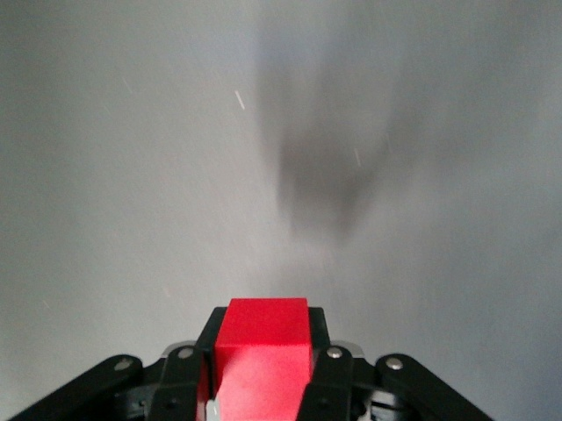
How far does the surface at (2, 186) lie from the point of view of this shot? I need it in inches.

I'd estimate 8.5 inches.

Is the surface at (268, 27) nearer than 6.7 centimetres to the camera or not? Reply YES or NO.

NO

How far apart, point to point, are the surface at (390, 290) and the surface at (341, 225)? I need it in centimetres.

Looks like 5.5 centimetres.

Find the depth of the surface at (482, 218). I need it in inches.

I'd estimate 7.5 inches.

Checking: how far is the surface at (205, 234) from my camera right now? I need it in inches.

8.4 inches from the camera.

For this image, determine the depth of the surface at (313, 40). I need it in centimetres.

Approximately 16.5 centimetres.

